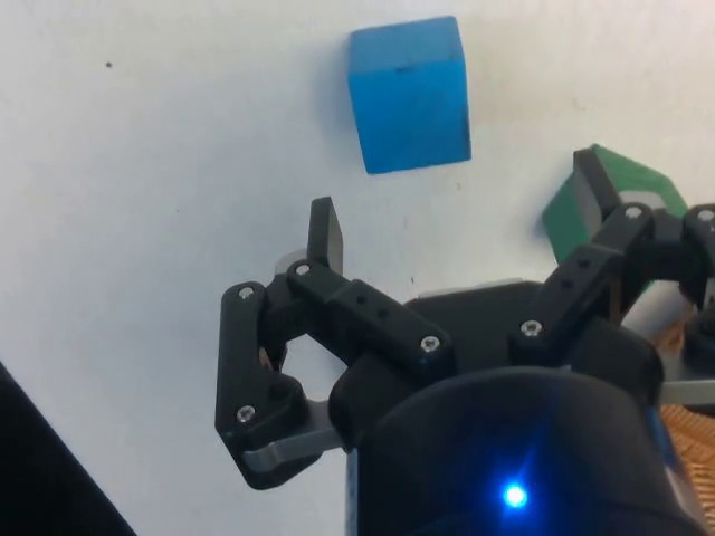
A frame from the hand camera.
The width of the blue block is 2 inches.
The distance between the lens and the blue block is 11 inches.
